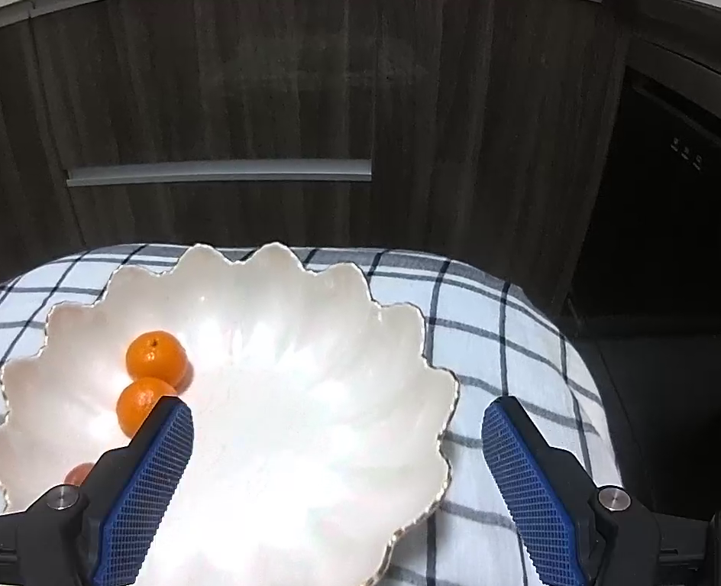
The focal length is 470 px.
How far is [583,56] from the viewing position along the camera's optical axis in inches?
24.53

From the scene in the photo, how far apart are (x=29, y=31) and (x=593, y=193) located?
103.3 cm

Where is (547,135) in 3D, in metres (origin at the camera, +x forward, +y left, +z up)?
(0.716, -0.316, 0.260)

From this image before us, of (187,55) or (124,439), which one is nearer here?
(124,439)

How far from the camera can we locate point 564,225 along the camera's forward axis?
0.827m

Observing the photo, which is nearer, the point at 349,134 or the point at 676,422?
the point at 676,422

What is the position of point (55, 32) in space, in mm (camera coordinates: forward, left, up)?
(577, 509, 434)

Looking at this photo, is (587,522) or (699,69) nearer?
(587,522)

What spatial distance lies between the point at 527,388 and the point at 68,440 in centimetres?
32.5

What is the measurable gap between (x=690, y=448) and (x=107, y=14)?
104.8 centimetres

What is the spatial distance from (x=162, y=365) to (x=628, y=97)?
713 millimetres

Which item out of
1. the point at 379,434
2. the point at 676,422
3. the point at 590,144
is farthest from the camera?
the point at 590,144

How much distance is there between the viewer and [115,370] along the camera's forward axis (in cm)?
31.4

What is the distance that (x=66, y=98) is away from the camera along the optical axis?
0.657 meters

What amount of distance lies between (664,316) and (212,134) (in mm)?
747

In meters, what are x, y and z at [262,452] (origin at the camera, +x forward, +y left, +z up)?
(0.286, 0.062, -0.103)

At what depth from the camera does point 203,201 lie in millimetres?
797

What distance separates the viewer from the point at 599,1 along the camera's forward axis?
56.0 cm

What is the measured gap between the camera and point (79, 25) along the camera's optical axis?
0.577 metres

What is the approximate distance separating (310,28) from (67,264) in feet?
1.541

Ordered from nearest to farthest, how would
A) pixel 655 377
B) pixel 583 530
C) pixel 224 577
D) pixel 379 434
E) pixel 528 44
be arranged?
pixel 583 530 → pixel 224 577 → pixel 379 434 → pixel 655 377 → pixel 528 44

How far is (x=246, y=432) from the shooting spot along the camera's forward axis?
0.979 feet

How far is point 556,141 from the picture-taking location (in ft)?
2.369
